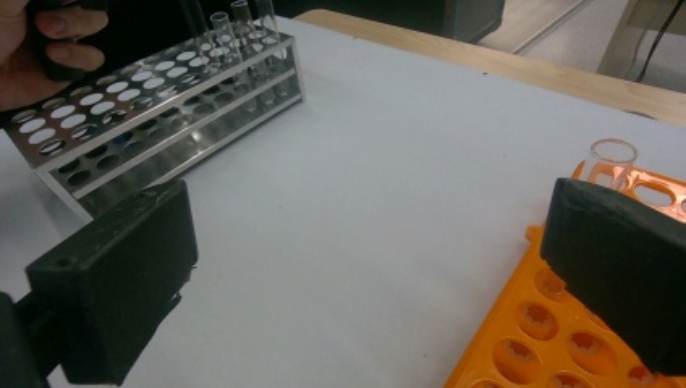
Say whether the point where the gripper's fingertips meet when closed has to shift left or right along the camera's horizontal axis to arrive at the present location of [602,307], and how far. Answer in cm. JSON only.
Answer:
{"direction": "right", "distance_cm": 4.4}

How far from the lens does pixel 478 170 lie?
0.969 feet

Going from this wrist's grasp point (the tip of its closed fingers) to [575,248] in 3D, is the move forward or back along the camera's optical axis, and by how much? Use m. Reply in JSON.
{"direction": "back", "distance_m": 0.037}

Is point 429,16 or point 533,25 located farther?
point 533,25

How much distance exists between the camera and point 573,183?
0.076 meters

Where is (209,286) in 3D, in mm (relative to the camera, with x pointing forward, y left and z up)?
(244, 92, -65)

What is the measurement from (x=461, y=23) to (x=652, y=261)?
180.1 centimetres

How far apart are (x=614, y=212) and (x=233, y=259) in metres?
0.237

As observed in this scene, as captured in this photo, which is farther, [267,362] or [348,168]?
[348,168]

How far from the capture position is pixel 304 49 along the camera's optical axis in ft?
1.629

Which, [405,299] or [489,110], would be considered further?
[489,110]

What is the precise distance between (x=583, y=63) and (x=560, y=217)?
2069 mm

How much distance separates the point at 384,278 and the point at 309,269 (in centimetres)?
5.2

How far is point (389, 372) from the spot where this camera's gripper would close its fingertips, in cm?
12.4

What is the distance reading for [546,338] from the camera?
0.154 metres

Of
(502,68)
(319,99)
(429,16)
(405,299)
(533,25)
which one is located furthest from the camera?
(533,25)

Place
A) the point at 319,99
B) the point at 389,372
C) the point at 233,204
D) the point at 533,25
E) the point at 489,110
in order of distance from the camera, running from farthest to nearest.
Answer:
1. the point at 533,25
2. the point at 319,99
3. the point at 489,110
4. the point at 233,204
5. the point at 389,372

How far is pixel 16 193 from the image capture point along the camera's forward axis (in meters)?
0.338

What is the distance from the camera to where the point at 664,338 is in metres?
0.060

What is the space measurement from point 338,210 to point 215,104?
160mm

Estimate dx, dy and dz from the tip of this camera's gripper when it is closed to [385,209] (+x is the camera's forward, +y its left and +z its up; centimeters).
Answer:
(16.4, -2.5, -0.6)

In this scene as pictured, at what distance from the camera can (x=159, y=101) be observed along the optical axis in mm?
286

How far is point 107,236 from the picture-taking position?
6.1 centimetres

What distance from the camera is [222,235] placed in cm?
27.5

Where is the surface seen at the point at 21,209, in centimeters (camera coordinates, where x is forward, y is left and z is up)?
(32.1, 29.5, -1.4)

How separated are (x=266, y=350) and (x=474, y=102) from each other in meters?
0.306

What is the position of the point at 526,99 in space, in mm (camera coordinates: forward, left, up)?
(360, -189, 97)
